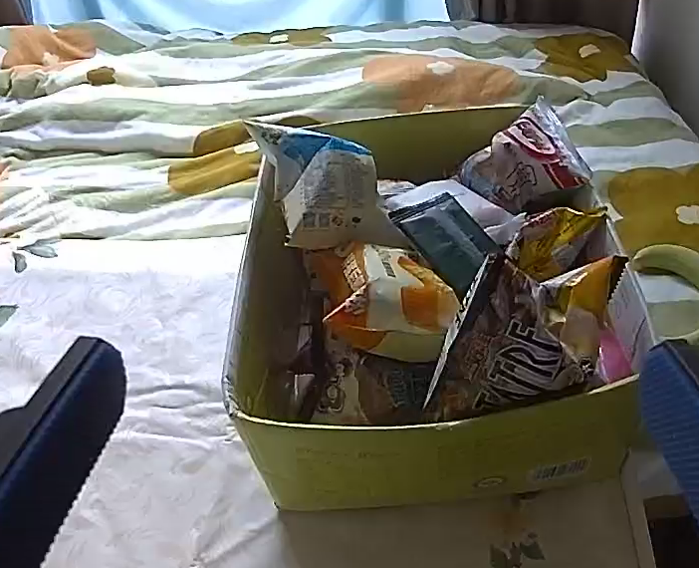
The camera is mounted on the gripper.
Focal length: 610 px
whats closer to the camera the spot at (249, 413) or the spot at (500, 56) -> the spot at (249, 413)
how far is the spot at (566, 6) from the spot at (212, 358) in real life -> ~1.388 m
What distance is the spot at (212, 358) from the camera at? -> ~0.489 m
